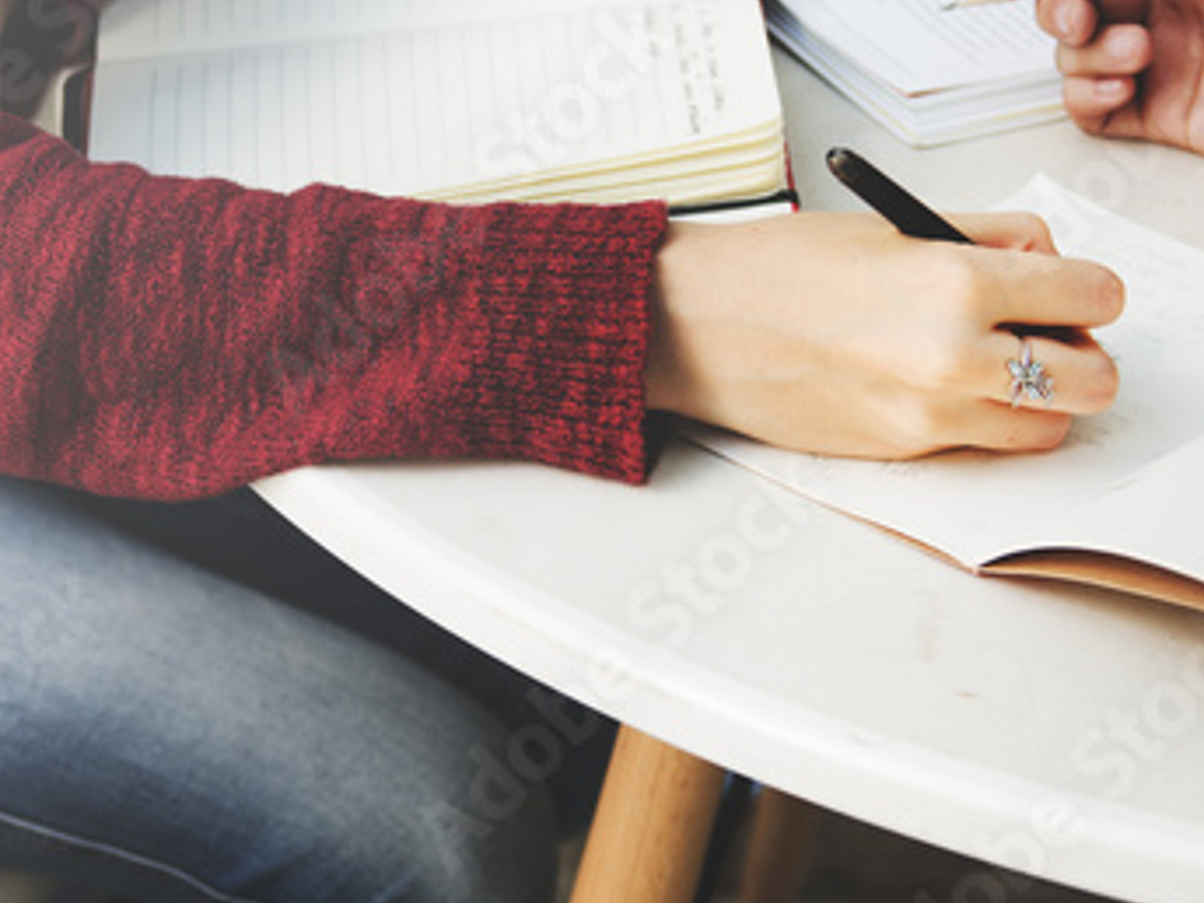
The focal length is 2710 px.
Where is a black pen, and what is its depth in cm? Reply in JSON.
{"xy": [918, 222], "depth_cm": 68.4}
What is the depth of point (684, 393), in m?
0.667
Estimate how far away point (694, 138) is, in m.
0.723
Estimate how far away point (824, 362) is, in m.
0.653
